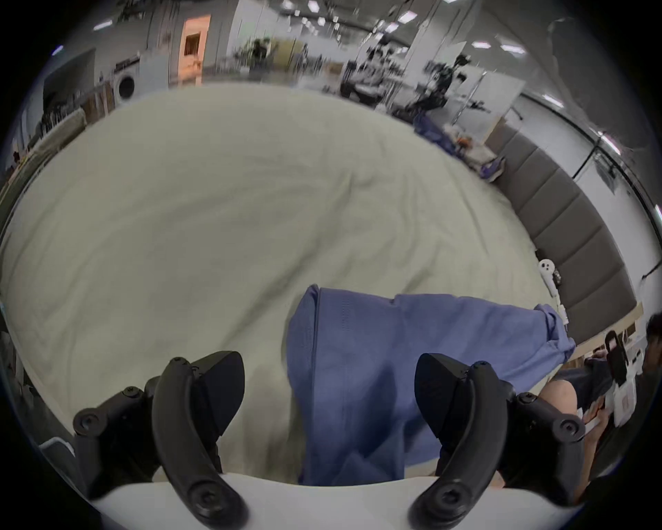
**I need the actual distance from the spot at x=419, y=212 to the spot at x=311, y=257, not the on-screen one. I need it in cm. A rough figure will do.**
approx 20 cm

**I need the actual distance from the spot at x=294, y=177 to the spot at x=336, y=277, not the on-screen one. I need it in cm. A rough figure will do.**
approx 14 cm

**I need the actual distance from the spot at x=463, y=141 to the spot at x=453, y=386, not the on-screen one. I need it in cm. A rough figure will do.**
approx 107 cm

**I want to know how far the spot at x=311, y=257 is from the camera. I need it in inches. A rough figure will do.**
That's 7 in.

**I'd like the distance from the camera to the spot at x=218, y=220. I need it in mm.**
Maybe 156 mm.

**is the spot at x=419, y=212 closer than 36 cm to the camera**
yes

